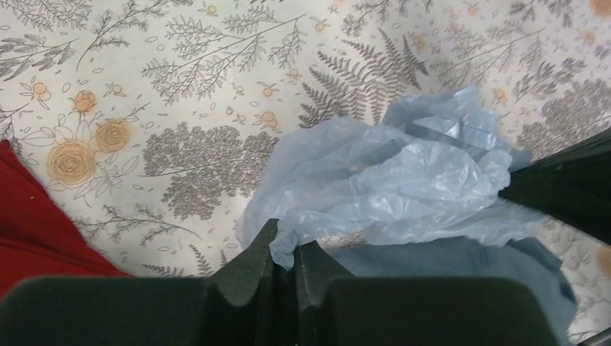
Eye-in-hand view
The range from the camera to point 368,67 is 36.5 cm.
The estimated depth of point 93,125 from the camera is 30.5 cm.
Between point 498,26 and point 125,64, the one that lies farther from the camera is point 498,26.
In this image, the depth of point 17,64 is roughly 29.8 cm.
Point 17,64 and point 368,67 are 32.1 cm apart.
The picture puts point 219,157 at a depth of 32.4 cm.
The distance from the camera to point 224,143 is 32.7 cm.
